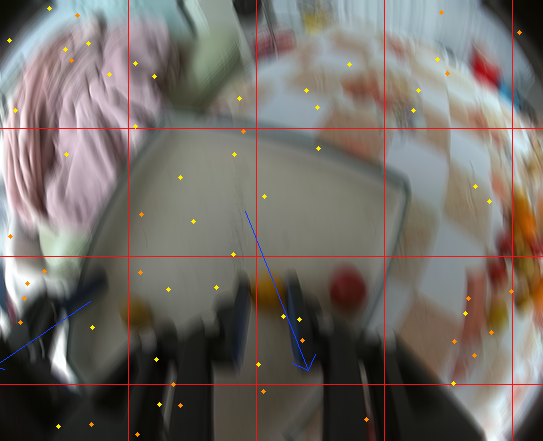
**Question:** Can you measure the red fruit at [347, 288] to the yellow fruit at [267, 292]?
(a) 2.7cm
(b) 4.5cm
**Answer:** b

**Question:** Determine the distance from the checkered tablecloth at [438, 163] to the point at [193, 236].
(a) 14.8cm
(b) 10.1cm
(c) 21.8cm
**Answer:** c

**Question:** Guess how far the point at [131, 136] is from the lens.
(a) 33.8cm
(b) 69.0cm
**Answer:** a

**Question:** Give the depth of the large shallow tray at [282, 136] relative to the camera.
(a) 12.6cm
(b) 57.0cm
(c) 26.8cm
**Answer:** a

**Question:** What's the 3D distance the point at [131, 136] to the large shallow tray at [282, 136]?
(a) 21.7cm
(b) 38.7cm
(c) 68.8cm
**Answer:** b

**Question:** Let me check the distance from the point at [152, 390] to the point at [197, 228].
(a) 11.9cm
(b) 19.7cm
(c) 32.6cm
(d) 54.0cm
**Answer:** a

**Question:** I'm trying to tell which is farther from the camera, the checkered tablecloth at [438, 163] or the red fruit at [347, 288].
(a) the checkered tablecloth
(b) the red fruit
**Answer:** a

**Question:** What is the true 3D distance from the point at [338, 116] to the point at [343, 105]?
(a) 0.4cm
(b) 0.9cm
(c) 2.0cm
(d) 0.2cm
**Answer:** c

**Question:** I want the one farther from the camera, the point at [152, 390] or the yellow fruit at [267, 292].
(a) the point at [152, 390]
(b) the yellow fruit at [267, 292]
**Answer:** b

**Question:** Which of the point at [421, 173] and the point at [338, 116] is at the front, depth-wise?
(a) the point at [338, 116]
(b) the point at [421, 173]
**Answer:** b

